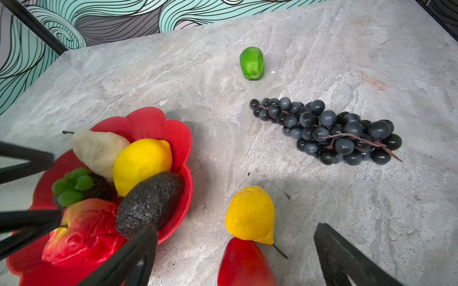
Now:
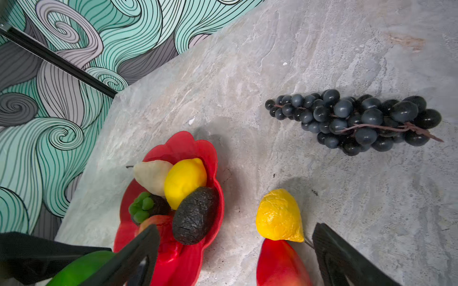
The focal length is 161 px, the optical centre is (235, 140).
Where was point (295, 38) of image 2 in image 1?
[285, 53]
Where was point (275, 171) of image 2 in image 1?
[250, 169]
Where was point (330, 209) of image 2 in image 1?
[300, 214]
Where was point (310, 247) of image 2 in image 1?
[278, 251]
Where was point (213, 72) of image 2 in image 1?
[198, 60]
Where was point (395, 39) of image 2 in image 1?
[366, 78]
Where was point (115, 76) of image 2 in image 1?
[70, 29]
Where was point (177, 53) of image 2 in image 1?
[159, 31]
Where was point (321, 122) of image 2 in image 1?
[305, 127]
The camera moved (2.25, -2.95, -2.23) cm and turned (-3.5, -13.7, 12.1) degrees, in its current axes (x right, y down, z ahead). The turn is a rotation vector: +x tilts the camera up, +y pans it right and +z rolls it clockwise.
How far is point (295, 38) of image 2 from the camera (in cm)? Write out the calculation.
In image 1: (285, 53)
Lens distortion: small, but non-square pixels can throw off triangulation
Depth: about 33.5 cm
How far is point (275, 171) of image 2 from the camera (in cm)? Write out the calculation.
In image 1: (250, 169)
Lens distortion: small
Corrected for the turn = (250, 169) rotated by (3.5, 13.7, -12.1) degrees = (295, 152)
Shift in x = 295 - 275 = 20 px
Pixels from centre = 295 - 235 = 60 px
Depth = (focal length * move right - pixels from centre * move ahead) / shift = (161 * 2.25 - 60 * (-2.23)) / 20 = (362.25 - (-133.8)) / 20 = 496.05 / 20 = 24.8 cm
